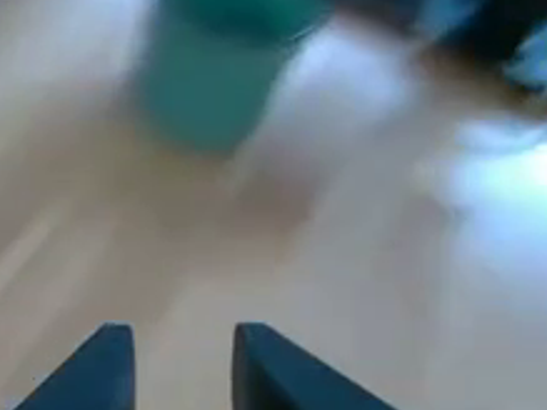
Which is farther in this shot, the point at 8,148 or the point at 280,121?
the point at 280,121

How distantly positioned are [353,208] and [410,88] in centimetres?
16.0

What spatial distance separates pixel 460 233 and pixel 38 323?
0.296 meters

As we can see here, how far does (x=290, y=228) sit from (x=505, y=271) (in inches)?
5.64

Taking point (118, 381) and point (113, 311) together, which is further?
point (113, 311)

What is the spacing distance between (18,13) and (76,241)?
0.721 feet

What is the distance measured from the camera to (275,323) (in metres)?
0.467

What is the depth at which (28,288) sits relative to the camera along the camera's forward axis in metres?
0.421

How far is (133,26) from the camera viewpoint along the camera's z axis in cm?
61.7

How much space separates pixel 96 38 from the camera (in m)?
0.590

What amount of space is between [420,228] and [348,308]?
3.90 inches

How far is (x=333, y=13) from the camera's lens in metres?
0.719

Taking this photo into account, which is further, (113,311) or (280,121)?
(280,121)

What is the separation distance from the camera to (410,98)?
2.193 feet

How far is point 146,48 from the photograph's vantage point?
0.533 metres

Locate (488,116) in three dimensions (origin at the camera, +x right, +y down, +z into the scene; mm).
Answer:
(160, -69, 685)

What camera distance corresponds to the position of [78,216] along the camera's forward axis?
18.47 inches

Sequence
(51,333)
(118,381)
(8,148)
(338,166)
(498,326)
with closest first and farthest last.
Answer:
1. (118,381)
2. (51,333)
3. (8,148)
4. (498,326)
5. (338,166)

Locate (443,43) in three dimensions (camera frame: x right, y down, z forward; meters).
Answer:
(0.137, -0.136, 0.739)

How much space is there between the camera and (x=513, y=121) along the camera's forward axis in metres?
0.690

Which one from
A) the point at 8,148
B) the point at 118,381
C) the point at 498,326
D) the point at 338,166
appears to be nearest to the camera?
the point at 118,381

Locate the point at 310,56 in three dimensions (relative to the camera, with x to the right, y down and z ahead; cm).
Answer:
(2.5, -11.7, 66.4)

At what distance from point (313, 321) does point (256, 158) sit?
13.2 centimetres
